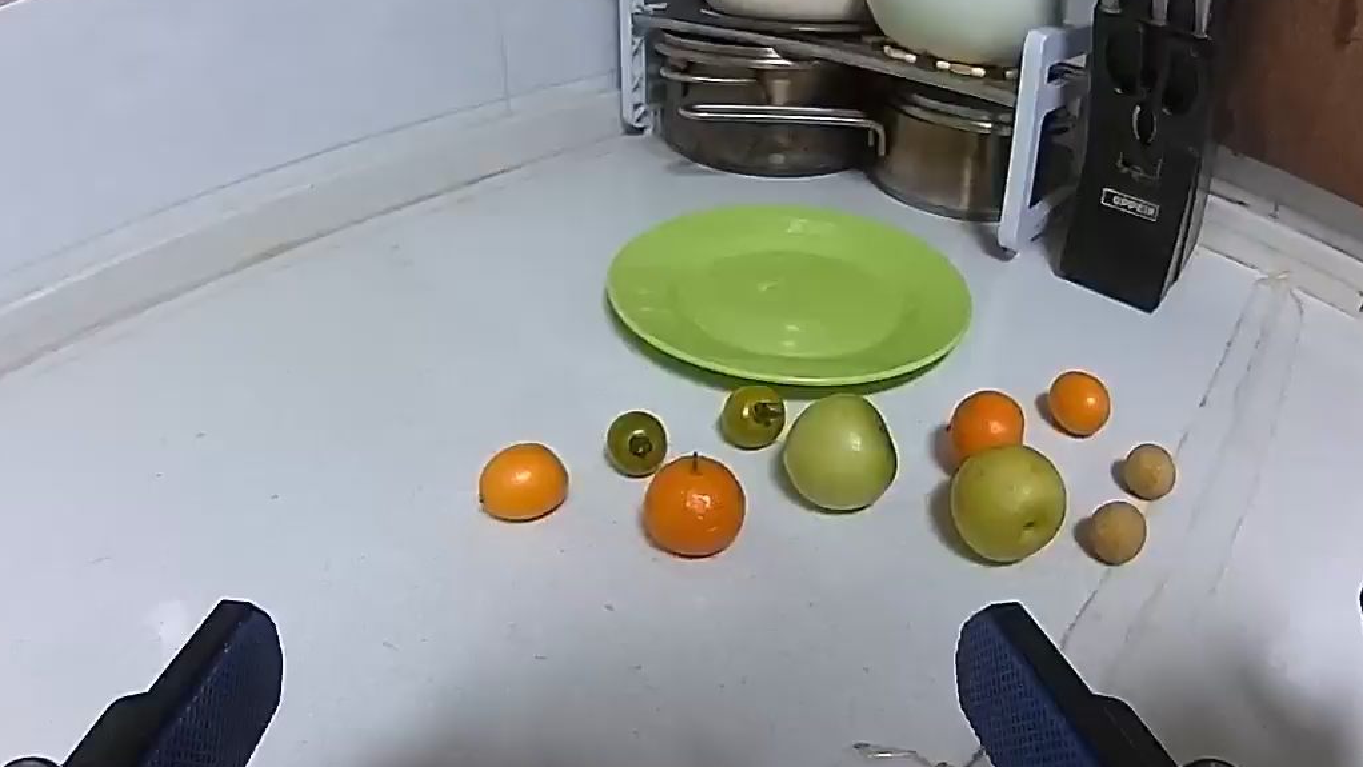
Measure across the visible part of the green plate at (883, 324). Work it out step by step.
Real size ≈ 21.9 cm
Opposite edges: (608, 269), (969, 327)
Size in the image = √((969 - 608)² + (327 - 269)²) = 366 px
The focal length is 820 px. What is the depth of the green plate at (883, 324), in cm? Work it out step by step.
Depth = focal length × real size / size in the image = 820 × 21.9 / 366 = 49.1 cm
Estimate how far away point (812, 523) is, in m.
0.345
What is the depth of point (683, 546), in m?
0.322
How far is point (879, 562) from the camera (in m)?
0.323
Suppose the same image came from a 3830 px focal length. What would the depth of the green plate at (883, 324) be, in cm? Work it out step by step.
Depth = focal length × real size / size in the image = 3830 × 21.9 / 366 = 229.2 cm
